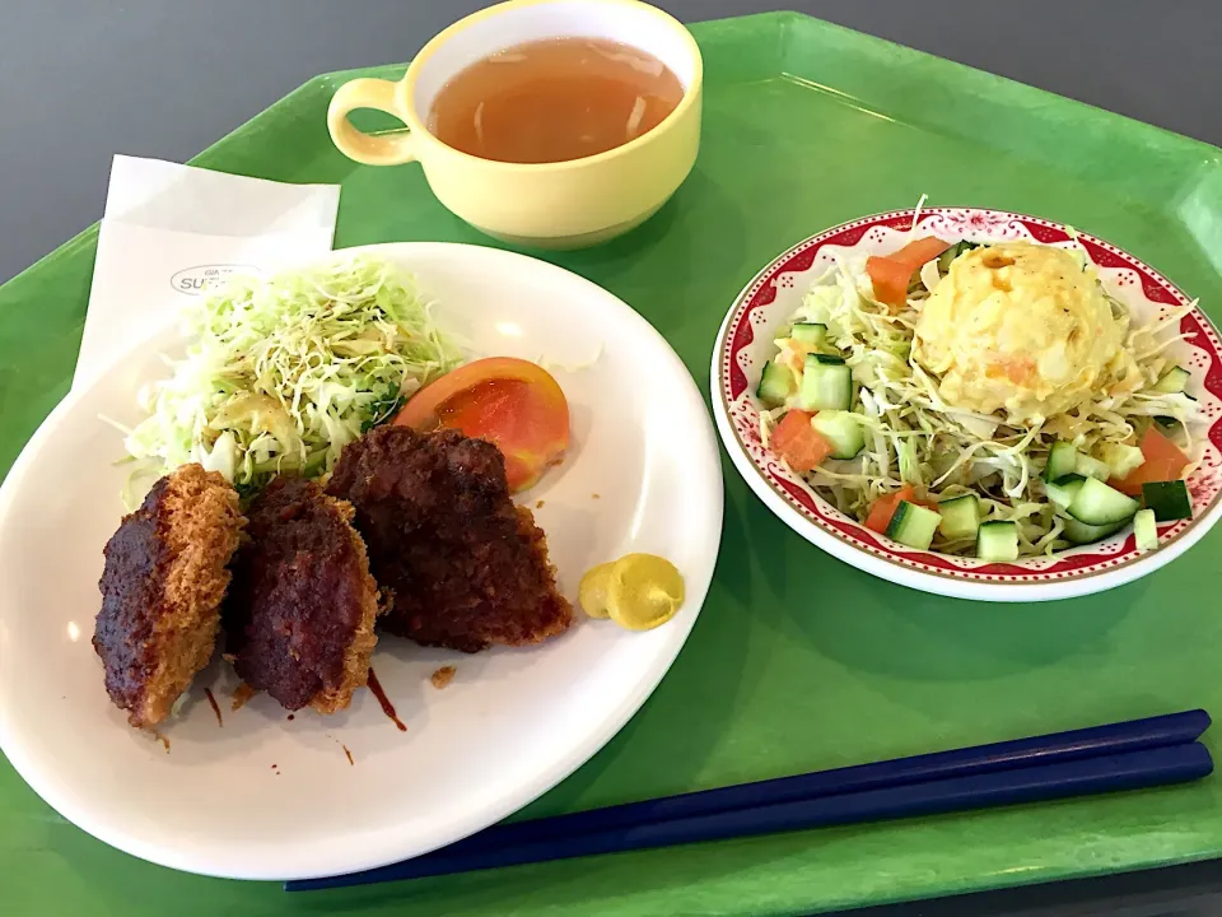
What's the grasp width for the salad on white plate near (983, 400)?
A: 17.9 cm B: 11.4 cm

B: 11.4 cm

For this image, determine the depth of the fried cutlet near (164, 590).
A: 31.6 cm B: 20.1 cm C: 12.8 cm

A: 31.6 cm

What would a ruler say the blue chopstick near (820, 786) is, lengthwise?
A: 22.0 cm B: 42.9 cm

A: 22.0 cm

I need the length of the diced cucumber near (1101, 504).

1.7 cm

